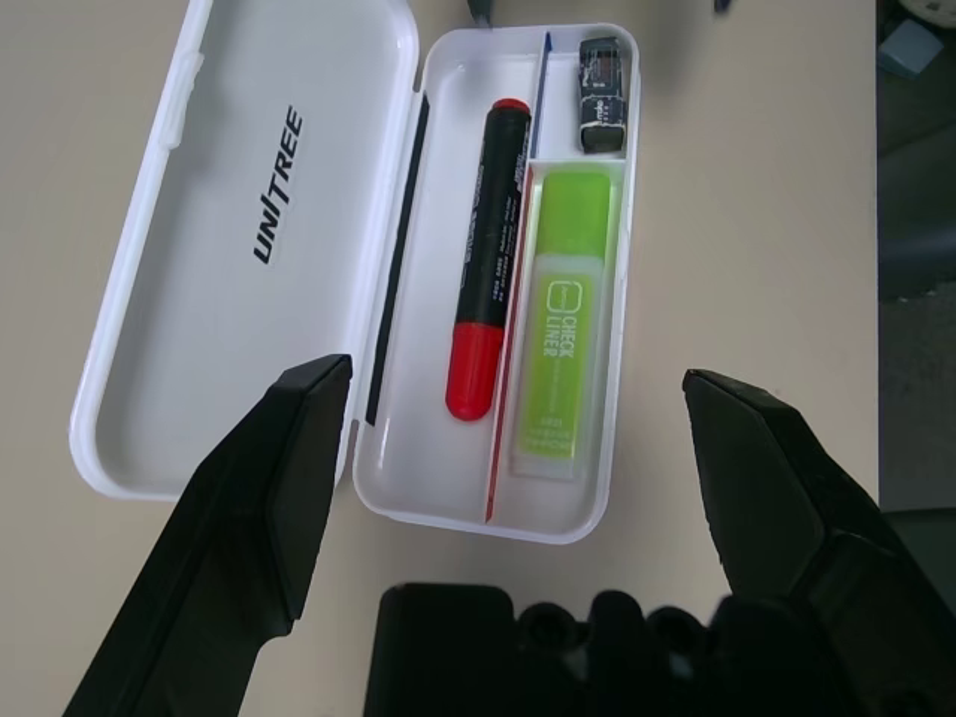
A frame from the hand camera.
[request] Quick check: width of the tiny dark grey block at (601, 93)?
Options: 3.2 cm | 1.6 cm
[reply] 1.6 cm
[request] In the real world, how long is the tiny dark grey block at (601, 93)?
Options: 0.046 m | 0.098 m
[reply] 0.046 m
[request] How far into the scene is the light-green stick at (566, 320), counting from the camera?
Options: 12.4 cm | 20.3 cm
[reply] 20.3 cm
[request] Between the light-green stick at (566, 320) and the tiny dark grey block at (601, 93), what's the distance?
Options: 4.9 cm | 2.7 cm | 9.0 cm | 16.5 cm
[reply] 9.0 cm
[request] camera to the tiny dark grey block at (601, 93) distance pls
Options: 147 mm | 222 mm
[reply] 222 mm
